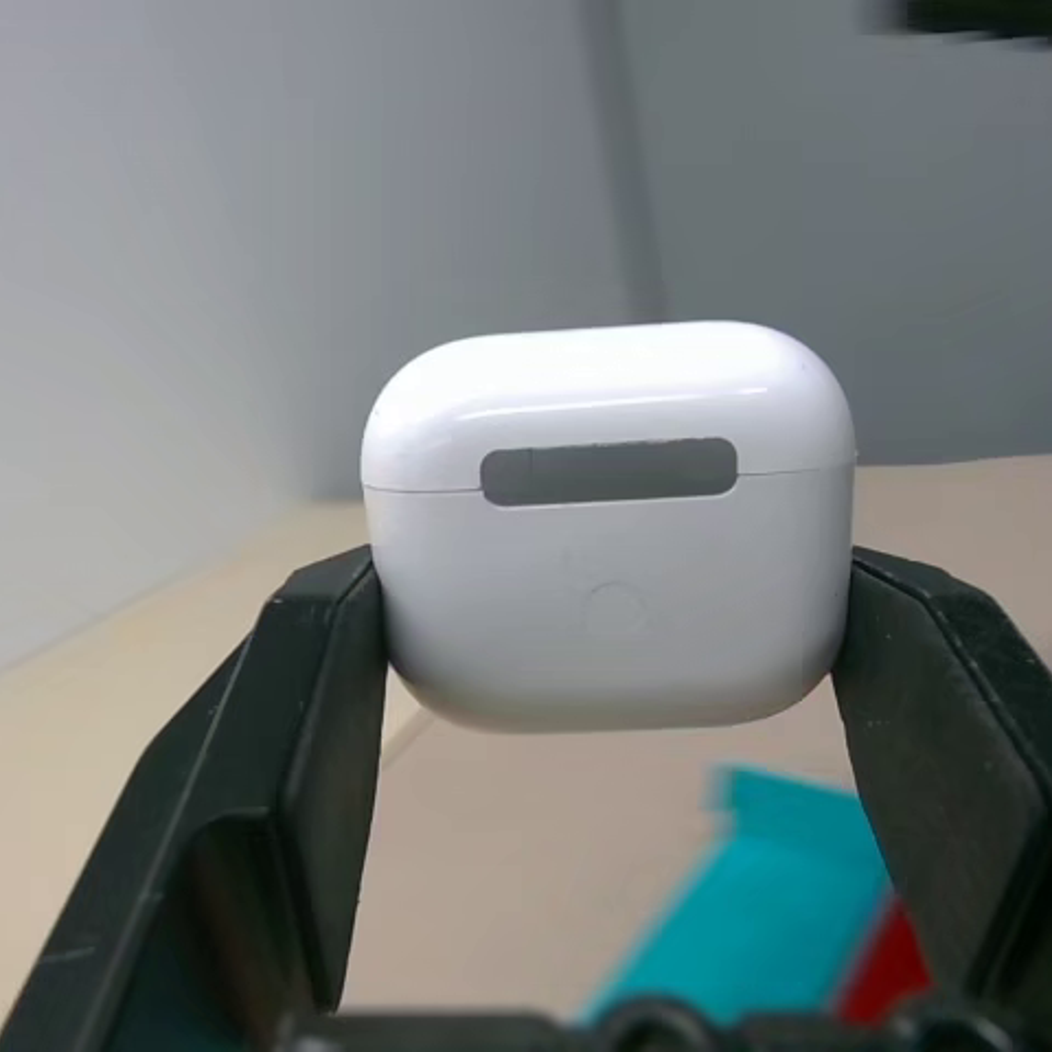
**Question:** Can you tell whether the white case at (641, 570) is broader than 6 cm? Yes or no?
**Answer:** no

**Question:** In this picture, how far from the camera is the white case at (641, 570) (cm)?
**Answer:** about 8.5 cm

